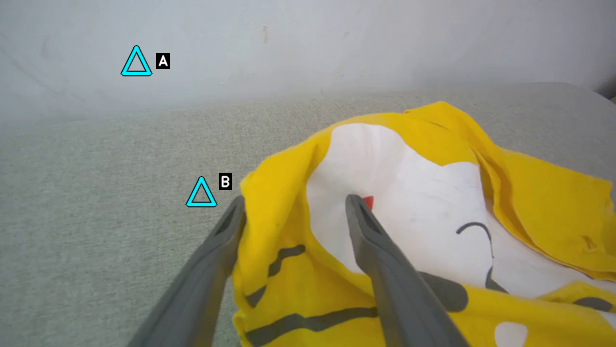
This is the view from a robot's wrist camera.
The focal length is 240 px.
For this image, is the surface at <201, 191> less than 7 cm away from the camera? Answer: no
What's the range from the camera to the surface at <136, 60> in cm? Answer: about 26.4 cm
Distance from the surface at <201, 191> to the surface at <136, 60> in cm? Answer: about 21.4 cm
